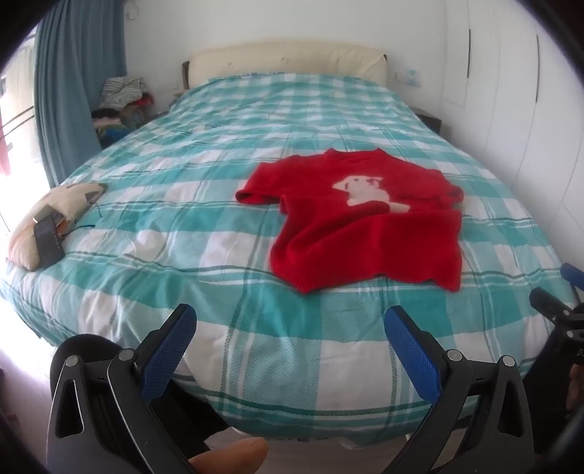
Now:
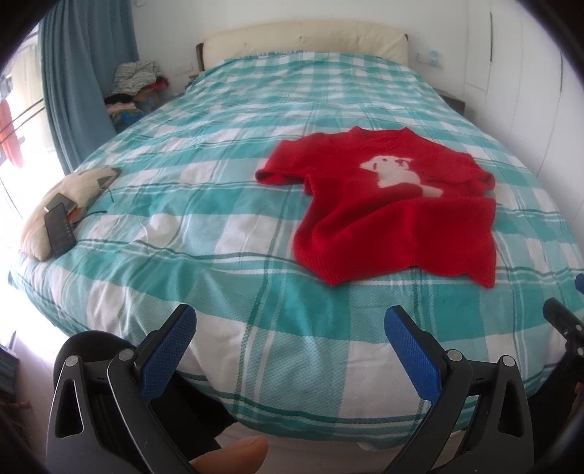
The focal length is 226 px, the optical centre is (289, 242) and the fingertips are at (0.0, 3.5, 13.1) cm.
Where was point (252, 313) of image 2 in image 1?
[233, 317]
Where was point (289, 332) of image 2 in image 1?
[267, 334]
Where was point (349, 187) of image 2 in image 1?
[321, 206]
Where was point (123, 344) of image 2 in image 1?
[116, 347]
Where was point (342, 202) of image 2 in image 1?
[315, 220]
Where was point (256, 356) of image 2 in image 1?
[238, 355]
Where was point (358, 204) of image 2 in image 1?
[330, 221]
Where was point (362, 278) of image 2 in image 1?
[332, 286]
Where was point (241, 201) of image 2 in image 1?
[222, 219]
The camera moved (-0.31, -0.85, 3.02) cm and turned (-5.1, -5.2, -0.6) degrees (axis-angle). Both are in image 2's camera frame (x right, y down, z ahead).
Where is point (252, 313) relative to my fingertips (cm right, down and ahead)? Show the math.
In image 1: (233, 317)
Lens distortion: too large to triangulate
Estimated depth ≈ 21.0 cm
Right of the camera ≈ -3.6 cm
Down from the camera ≈ 6.9 cm
Offset = (right, down, depth) - fingertips = (-3.6, 6.9, 21.0) - (0.0, 3.5, 13.1) = (-3.6, 3.4, 7.9) cm
Between the fingers? no
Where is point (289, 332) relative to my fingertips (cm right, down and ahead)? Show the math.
In image 1: (267, 334)
Lens distortion: small
Without the rotation = (267, 334) rotated by (5.1, 5.2, 0.6) degrees = (287, 311)
Disparity in y = 311 - 332 = -21 px
Pixels from centre = 311 - 242 = 69 px
Depth = (focal length * move down - pixels from centre * move ahead) / disparity = (226 * (-0.85) - 69 * 3.02) / (-21) = (-192.1 - 208.38) / (-21) = -400.48 / (-21) = 19.1 cm
Right of the camera ≈ 0.0 cm
Down from the camera ≈ 8.1 cm
Offset = (right, down, depth) - fingertips = (0.0, 8.1, 19.1) - (0.0, 3.5, 13.1) = (0.0, 4.6, 6.0) cm
Between the fingers? no
